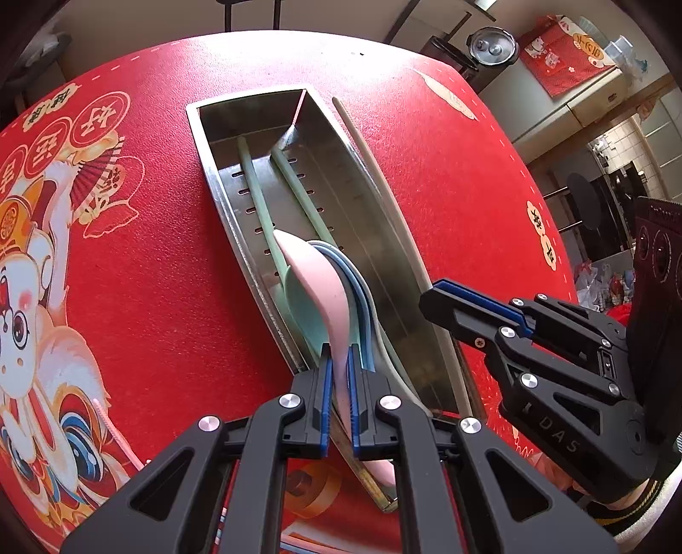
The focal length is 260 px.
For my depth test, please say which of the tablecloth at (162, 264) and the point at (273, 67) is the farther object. the point at (273, 67)
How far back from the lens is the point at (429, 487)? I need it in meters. about 0.044 m
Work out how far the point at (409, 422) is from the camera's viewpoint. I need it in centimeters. about 6.9 cm
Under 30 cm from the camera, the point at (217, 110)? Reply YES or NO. YES
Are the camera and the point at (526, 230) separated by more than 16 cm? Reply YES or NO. YES
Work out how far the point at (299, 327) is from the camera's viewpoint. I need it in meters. about 0.133 m
